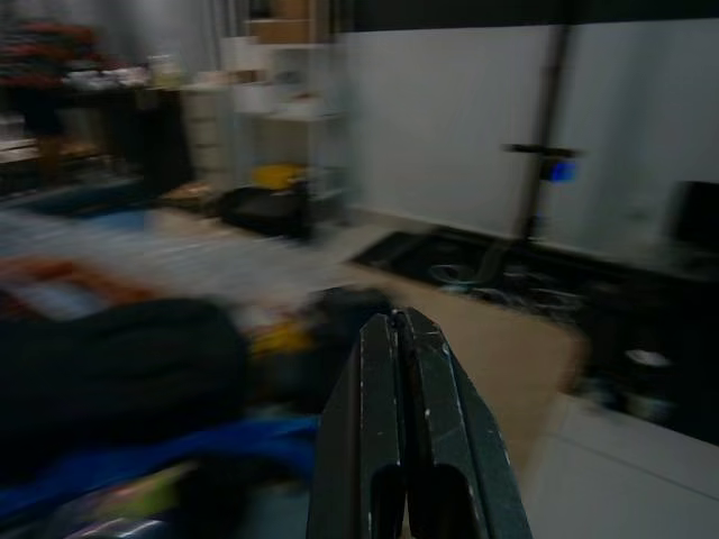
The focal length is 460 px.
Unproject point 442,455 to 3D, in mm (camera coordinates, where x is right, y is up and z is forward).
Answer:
(11, -27, 65)

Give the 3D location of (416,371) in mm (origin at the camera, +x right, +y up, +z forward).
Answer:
(8, -18, 79)

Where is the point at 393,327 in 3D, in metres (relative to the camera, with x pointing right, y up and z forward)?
(0.006, -0.013, 0.097)

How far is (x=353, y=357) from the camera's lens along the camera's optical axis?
0.087 metres

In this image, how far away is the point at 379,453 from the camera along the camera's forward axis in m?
0.066

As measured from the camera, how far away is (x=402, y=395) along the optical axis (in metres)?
0.078

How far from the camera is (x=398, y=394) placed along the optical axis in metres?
0.077

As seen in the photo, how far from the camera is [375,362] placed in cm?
8.3

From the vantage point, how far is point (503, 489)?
62mm

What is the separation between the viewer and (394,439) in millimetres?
67

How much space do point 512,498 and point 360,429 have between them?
0.93 inches

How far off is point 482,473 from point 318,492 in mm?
24

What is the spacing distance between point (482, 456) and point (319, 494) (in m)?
0.024

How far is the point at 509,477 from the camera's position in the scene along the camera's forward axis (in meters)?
0.064

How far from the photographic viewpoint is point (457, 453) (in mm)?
65
